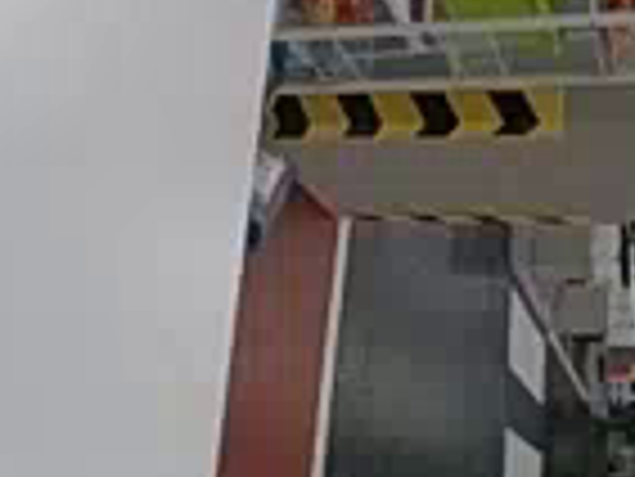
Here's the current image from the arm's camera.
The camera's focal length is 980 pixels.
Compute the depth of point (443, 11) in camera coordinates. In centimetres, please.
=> ~169 centimeters
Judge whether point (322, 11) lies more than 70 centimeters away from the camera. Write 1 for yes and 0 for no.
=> 1
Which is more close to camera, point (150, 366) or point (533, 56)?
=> point (150, 366)
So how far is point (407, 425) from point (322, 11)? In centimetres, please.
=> ~265 centimeters
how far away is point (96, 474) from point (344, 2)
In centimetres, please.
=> ~148 centimeters
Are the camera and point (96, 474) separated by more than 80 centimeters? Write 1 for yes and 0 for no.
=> 0
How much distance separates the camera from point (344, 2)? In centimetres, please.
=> ~179 centimeters
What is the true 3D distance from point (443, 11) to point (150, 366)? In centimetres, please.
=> ~135 centimeters
